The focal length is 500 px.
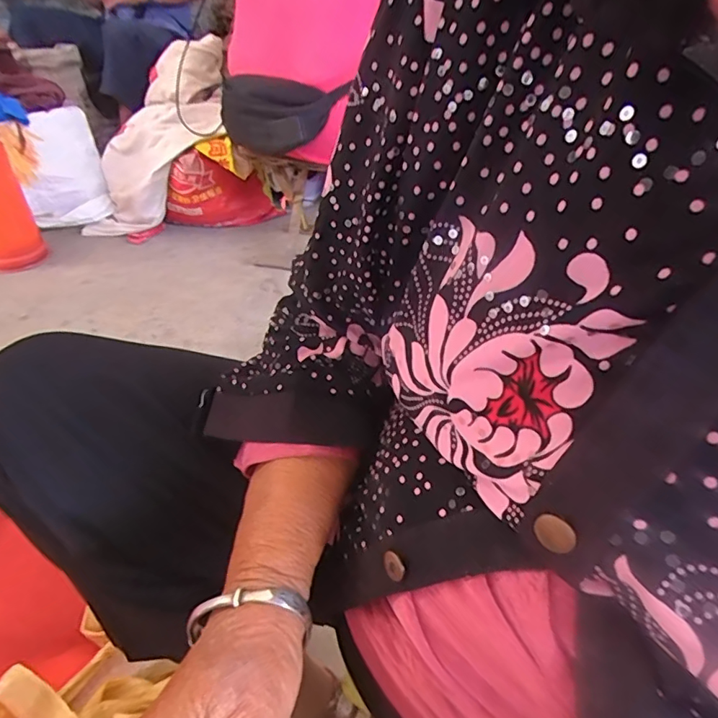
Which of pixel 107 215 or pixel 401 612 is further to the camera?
pixel 107 215

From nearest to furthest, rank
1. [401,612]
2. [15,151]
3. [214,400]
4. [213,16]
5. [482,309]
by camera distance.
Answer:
[482,309] → [401,612] → [214,400] → [15,151] → [213,16]

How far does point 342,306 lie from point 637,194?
17.0cm

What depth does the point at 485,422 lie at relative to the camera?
0.618 ft

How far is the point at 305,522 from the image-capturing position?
254 mm

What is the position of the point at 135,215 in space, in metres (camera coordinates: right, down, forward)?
(-0.629, -0.403, 1.405)

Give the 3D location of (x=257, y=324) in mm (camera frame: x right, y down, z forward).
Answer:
(-231, -78, 1137)

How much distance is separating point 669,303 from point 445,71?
117 millimetres

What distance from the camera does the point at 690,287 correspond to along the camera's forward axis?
0.133 metres

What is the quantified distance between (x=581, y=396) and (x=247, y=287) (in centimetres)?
115.2

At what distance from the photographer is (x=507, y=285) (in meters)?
0.176

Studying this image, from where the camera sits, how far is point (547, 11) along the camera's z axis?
0.158 m

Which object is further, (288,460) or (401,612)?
(288,460)

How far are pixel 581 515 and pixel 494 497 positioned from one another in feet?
0.146

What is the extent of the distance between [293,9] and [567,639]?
1.280m

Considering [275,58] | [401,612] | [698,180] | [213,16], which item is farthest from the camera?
[213,16]

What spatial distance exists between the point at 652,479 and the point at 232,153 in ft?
4.558

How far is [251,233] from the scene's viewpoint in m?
1.465

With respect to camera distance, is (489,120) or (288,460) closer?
(489,120)

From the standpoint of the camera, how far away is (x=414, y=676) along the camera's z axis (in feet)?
0.739

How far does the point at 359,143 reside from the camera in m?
0.238

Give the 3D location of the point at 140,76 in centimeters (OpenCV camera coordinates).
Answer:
(-84.1, -108.5, 191.5)

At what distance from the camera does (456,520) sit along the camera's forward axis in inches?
8.17
